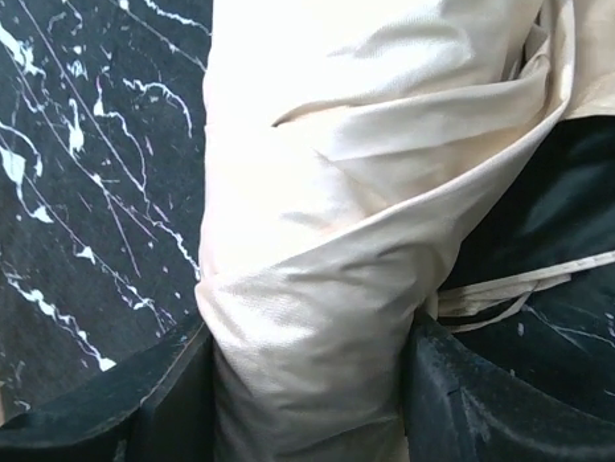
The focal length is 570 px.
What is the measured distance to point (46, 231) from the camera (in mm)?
248

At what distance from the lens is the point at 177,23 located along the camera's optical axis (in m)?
0.194

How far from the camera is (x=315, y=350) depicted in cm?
10.5

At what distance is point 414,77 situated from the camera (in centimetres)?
9.5

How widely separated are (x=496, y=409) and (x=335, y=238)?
0.037m

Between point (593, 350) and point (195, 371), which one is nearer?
point (195, 371)

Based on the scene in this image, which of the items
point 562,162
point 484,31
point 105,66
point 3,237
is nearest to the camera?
point 484,31

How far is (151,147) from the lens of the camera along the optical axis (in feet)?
0.678

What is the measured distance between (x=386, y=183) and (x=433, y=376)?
35mm

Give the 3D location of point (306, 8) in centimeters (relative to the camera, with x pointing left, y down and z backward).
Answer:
(0.0, -3.8, -9.8)

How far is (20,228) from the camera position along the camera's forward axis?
260 mm

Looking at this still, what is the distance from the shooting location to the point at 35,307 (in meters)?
0.258

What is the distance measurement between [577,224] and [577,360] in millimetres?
33

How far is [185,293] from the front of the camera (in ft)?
0.665

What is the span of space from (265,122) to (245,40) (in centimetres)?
1.5

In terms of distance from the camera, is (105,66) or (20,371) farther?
(20,371)

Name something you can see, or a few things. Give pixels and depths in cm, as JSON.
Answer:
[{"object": "umbrella", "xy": [368, 176], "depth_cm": 9.8}]

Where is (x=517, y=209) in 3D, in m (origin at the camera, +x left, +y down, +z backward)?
(-0.048, -0.005, -0.128)
